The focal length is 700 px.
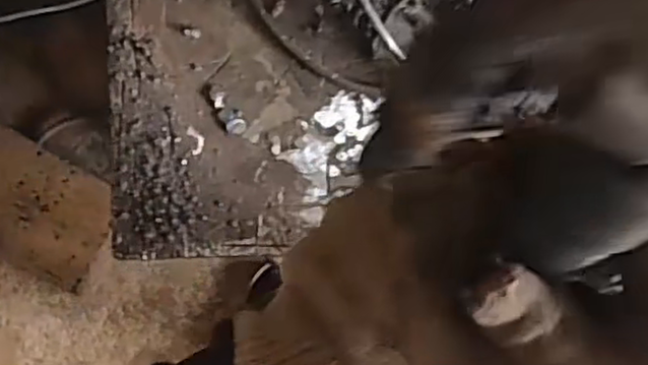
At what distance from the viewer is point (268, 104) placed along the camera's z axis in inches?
16.23

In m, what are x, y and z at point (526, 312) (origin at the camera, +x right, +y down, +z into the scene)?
(0.065, 0.043, 0.241)

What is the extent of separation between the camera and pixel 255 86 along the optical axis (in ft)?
1.352

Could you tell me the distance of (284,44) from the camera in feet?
1.366

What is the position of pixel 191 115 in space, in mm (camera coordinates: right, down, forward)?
(-78, -39, 407)

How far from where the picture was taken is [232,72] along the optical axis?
412 millimetres

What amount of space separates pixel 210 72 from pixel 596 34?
0.890 ft

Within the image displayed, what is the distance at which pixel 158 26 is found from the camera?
408mm

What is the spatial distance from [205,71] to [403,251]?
20.0 cm

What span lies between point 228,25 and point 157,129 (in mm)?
73

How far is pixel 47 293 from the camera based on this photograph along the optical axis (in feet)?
4.104

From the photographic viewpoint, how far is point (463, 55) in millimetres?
191

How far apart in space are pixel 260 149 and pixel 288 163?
0.018 m

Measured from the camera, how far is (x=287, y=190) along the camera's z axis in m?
0.408

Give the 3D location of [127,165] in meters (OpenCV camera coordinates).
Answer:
(-0.114, -0.010, 0.396)

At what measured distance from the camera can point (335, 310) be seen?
265 millimetres

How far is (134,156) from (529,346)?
0.802 feet

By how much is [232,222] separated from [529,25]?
0.823 ft
